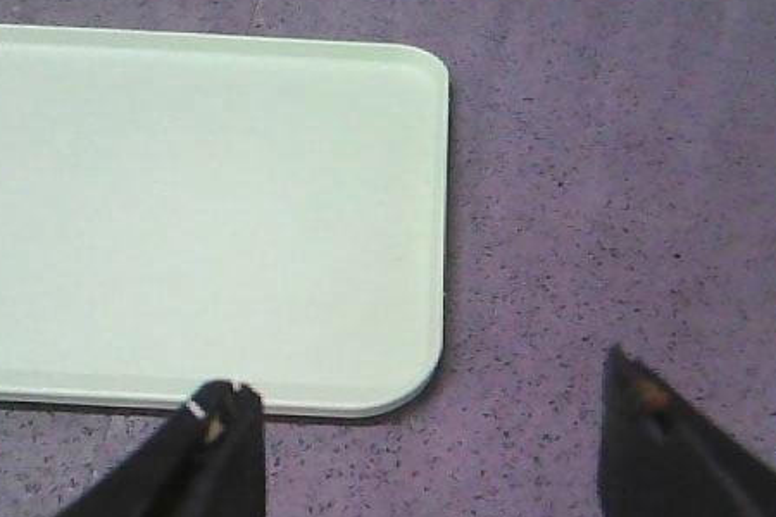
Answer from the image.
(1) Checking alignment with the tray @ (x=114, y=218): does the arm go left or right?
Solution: left
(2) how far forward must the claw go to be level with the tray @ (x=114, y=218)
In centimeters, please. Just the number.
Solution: 27.1
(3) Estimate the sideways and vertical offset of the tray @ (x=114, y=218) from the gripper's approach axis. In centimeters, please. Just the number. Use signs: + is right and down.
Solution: (-14.3, 7.6)
